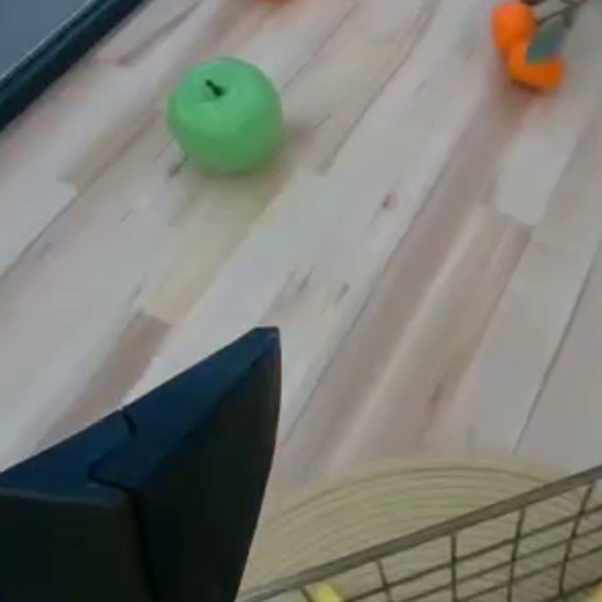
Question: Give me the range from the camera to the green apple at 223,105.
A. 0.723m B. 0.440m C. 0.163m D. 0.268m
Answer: B. 0.440m

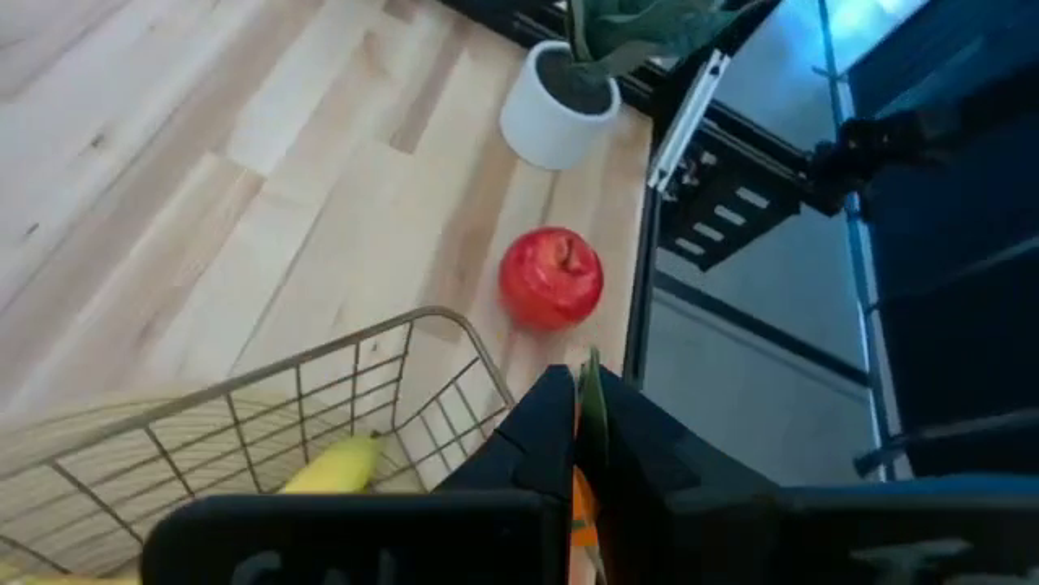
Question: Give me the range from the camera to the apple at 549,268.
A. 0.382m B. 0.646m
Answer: A. 0.382m

